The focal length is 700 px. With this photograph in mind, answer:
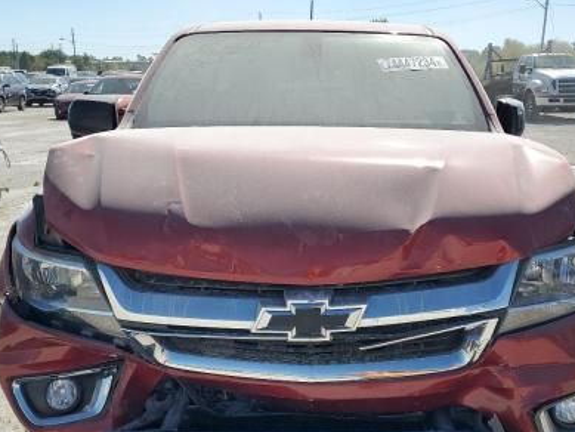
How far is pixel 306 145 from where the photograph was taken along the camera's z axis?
8.36 ft

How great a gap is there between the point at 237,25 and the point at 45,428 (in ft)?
8.25

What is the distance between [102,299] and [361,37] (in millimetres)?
2275

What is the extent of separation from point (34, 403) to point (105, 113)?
68.7 inches

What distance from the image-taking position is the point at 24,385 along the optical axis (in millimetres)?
2174

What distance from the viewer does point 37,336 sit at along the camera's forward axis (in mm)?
2130

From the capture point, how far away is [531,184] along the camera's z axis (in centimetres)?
224

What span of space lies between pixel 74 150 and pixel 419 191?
4.03ft

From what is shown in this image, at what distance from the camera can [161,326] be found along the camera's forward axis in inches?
78.8

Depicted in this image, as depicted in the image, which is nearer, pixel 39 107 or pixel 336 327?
pixel 336 327

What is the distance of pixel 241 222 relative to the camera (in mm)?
2003

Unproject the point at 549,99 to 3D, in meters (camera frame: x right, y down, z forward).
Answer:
(8.65, -3.82, 23.37)

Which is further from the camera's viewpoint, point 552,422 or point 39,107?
point 39,107

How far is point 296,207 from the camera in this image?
2051 millimetres

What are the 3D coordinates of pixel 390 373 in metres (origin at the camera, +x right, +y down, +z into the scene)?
(0.29, 0.45, 1.97)

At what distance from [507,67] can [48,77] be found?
23812mm

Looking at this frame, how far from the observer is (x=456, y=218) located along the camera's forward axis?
2014mm

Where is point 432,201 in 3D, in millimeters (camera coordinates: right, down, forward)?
(429, -41, 2082)

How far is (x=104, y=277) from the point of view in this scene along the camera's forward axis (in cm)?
205

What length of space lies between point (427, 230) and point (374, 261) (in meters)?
0.19
